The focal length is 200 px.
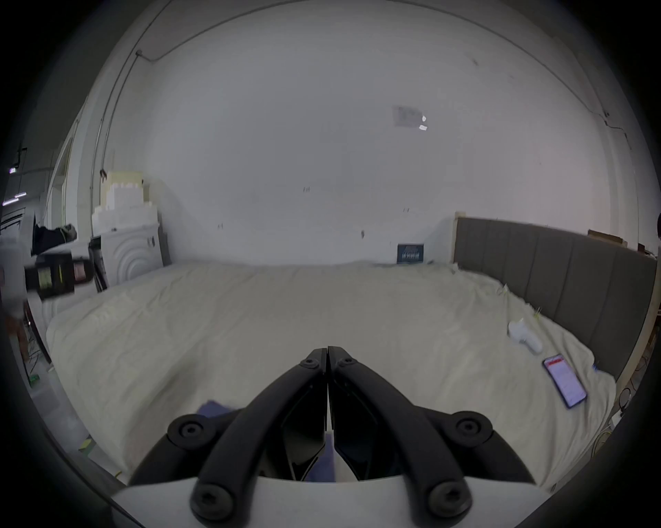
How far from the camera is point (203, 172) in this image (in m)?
1.139

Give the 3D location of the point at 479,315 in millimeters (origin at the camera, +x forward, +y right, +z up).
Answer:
(473, 452, -156)

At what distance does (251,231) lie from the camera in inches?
48.30

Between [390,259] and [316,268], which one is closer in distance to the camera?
[316,268]

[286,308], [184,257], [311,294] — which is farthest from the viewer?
[184,257]

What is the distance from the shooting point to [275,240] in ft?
4.035

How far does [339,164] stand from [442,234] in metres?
0.787

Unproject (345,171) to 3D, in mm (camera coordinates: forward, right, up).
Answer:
(1093, 90, 565)

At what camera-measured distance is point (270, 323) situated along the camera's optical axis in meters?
0.519

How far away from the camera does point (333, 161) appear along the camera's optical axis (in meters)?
1.082

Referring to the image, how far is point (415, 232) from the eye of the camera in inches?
45.39

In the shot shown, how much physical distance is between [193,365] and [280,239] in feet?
3.212

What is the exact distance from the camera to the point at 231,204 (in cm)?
119.1

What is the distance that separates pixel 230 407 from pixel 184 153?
5.685ft

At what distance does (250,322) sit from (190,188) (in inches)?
51.48

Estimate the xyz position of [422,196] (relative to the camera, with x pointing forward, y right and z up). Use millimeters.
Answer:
(1091, 573, 424)

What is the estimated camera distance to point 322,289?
0.761m

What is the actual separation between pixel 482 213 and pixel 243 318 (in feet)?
4.965

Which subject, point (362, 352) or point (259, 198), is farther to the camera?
point (259, 198)

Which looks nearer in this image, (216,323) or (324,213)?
(216,323)

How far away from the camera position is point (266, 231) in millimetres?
1220

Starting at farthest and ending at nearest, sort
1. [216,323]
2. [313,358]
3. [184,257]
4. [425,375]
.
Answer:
[184,257] → [216,323] → [425,375] → [313,358]

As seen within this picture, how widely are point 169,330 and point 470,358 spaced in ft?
2.617
